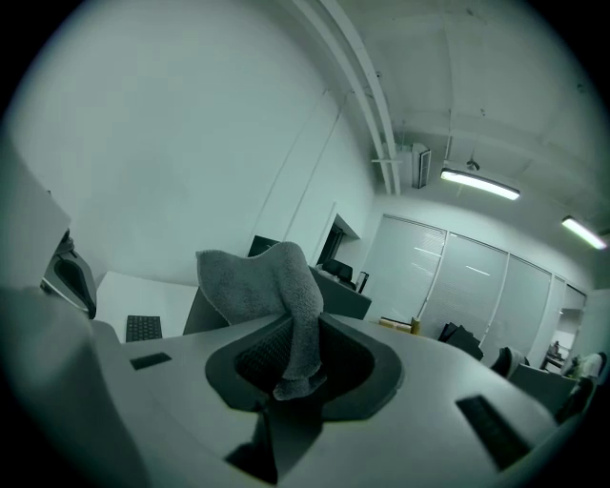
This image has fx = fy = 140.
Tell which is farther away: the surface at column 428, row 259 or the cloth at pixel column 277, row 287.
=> The surface at column 428, row 259
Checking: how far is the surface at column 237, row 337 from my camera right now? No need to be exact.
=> Approximately 7 cm
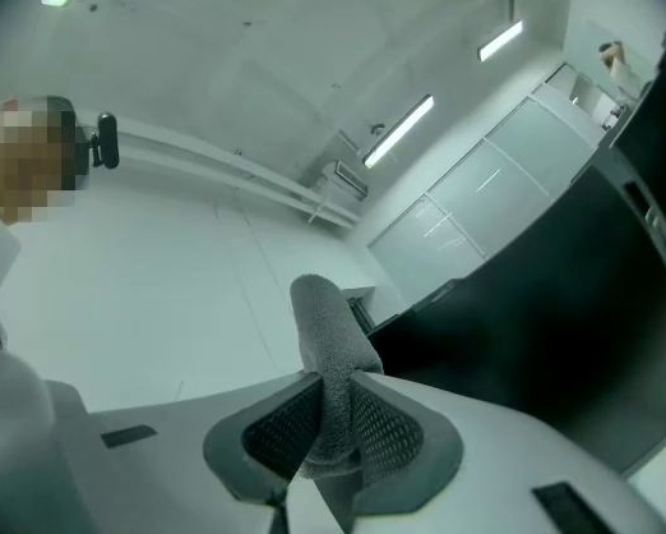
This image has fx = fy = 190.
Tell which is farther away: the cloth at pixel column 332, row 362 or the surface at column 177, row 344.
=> The surface at column 177, row 344
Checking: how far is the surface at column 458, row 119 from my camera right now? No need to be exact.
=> Approximately 222 cm
